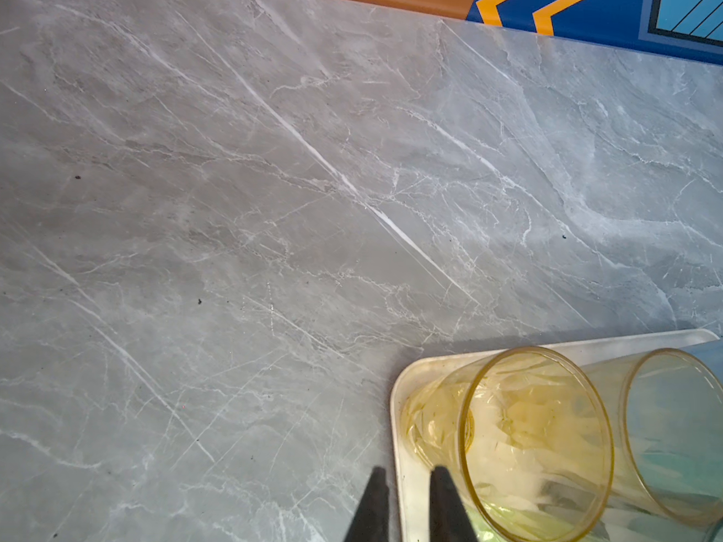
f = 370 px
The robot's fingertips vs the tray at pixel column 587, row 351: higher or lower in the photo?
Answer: lower
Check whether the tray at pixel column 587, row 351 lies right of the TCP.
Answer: yes
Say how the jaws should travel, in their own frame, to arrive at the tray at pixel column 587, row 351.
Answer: 176 mm right / 135 mm down / 230 mm forward
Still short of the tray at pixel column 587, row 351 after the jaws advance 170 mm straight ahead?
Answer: yes
